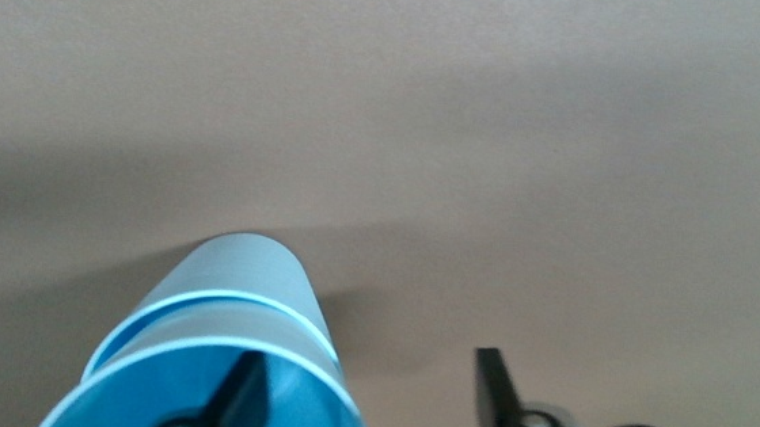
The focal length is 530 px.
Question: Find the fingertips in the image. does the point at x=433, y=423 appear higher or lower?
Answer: lower

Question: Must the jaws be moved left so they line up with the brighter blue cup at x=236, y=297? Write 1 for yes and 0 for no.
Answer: 1

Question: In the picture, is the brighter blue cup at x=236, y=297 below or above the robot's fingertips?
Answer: above

